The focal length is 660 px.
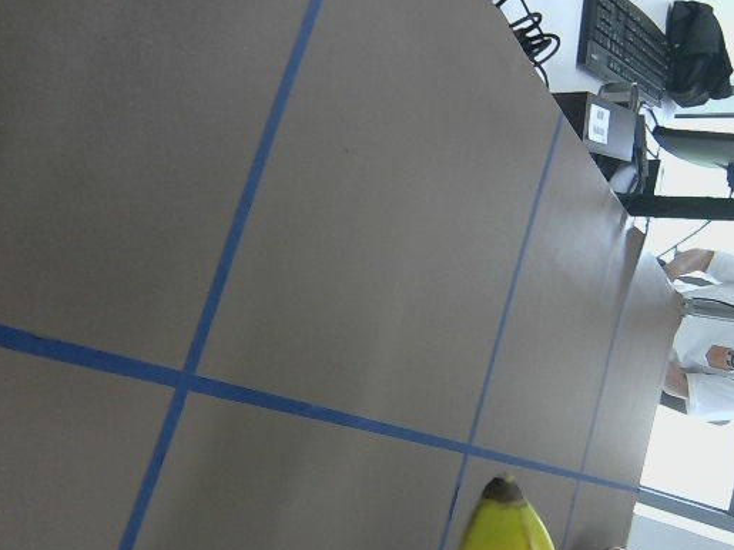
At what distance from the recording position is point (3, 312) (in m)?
0.31

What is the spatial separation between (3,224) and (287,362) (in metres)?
0.22

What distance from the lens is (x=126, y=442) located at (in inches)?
14.68

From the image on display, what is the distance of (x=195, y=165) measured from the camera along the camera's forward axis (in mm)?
385

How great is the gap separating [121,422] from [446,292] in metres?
0.35

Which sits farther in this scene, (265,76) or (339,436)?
(339,436)

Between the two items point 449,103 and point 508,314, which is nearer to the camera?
point 449,103

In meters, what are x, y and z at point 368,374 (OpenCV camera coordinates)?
(0.001, 0.084, 0.559)

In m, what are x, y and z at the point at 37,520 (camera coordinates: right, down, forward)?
(-0.168, 0.126, 0.335)

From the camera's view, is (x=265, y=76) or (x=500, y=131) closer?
(x=265, y=76)

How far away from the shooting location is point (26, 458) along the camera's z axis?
0.33 meters

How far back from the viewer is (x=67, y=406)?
34.0 centimetres

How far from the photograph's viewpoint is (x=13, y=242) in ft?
1.00

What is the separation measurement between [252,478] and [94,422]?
0.14 m

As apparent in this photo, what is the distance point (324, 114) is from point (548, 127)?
1.257ft

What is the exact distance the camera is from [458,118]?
0.61 metres

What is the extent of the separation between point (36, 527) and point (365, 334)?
28.1 cm

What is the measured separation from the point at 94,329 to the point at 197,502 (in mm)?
143

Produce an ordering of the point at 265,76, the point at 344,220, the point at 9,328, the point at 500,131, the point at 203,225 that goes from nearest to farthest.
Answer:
the point at 9,328, the point at 203,225, the point at 265,76, the point at 344,220, the point at 500,131

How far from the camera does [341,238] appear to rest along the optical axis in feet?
1.65

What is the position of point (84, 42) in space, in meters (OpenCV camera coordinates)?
(-0.138, -0.114, 0.321)

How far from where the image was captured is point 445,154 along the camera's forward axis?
1.966 feet

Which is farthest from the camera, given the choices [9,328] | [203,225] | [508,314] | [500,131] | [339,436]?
[508,314]
